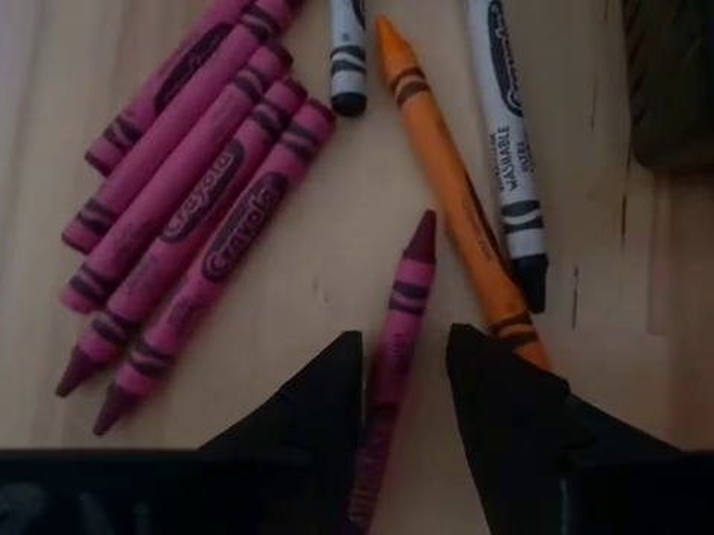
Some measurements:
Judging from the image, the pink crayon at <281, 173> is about 0.093 m long.
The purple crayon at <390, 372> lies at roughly 0.105 m from the camera.
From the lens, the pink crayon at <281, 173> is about 0.111 m away.
